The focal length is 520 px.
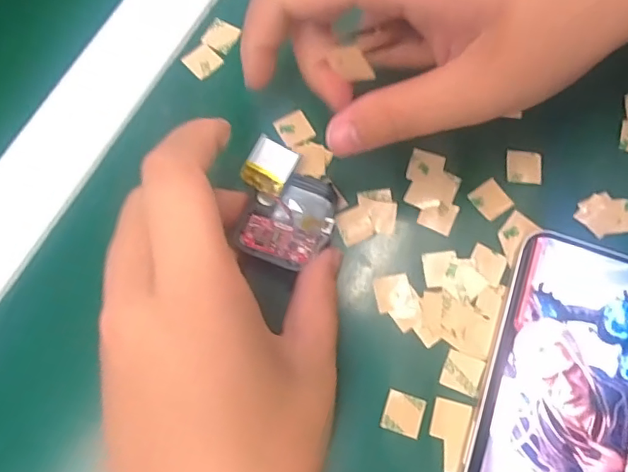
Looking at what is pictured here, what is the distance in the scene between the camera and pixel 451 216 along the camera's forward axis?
23.4 centimetres

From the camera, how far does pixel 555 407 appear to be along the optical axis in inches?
8.04

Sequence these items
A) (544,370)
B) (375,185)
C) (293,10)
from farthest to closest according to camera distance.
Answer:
(375,185)
(544,370)
(293,10)

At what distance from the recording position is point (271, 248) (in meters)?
0.22

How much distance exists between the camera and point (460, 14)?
0.17 metres

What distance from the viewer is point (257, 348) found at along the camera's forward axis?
15.5 centimetres

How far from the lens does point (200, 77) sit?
254 mm

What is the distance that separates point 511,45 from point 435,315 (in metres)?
0.11

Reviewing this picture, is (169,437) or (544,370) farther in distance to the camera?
(544,370)

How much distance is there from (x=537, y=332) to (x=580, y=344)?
0.02m

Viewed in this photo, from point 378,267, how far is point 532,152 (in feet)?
0.30

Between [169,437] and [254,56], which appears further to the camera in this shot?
[254,56]

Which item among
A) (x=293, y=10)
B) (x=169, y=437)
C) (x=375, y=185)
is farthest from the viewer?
(x=375, y=185)

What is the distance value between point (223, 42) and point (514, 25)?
0.14m

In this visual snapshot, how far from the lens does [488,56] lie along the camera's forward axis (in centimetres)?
17.2

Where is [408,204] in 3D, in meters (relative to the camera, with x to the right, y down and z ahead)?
(0.043, -0.014, 0.236)

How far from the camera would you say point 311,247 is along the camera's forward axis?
0.22m

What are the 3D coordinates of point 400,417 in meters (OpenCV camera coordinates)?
(0.035, 0.073, 0.210)

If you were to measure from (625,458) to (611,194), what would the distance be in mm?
112

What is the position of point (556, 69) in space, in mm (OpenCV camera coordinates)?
(82, -57, 178)

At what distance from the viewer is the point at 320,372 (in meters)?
0.17

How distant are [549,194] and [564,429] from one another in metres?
0.10
